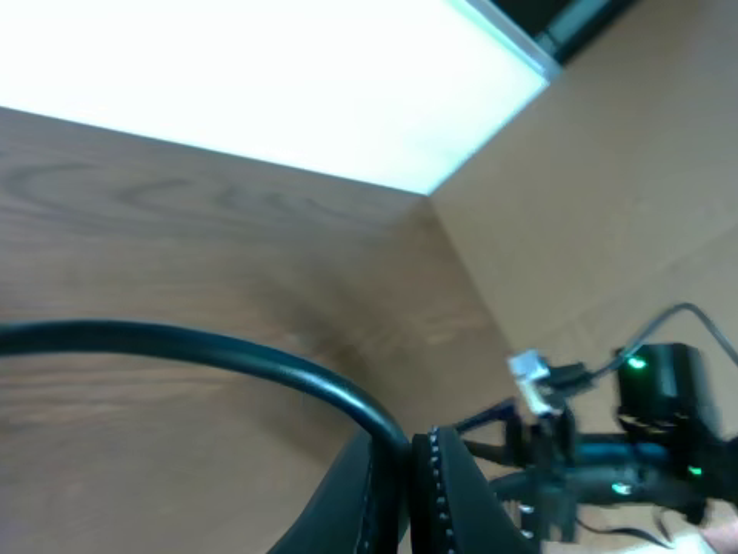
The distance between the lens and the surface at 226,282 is 62.1cm.
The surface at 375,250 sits 88.5cm from the camera.
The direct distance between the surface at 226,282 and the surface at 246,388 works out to 13.8cm.
